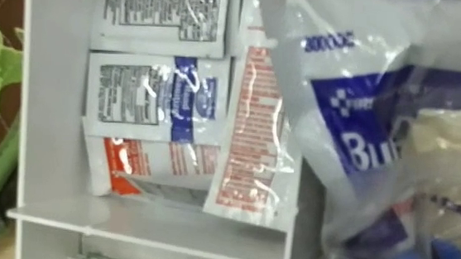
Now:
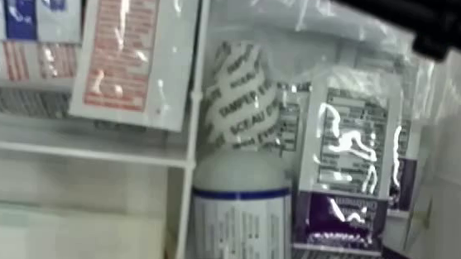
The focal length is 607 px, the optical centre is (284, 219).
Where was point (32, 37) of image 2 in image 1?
[190, 140]
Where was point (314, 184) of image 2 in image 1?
out of view
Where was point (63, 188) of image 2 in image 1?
out of view
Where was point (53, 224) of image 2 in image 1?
out of view
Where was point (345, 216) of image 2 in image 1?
out of view
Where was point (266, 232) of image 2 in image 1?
out of view
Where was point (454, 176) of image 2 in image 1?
out of view
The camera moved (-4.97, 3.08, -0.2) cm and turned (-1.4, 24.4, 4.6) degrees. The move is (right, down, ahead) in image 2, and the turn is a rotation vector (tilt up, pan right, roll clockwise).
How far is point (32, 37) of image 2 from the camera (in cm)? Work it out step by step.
In image 1: (190, 140)
Lens distortion: small
With the camera's turn undone = (190, 140) rotated by (1.4, -24.4, -4.6) degrees = (-123, 130)
Parallax in x = -123 - 32 = -155 px
Pixels from centre = -123 - 284 = -407 px
Depth = (focal length · move right - pixels from centre · move ahead) / parallax = (607 · (-4.97) - (-407) · (-0.2)) / (-155) = (-3016.79 - 81.4) / (-155) = -3098.19 / (-155) = 20.0 cm
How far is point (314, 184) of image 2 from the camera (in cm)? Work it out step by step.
In image 1: out of view, so can't triangulate
Depth by eye ≈ 21.9 cm
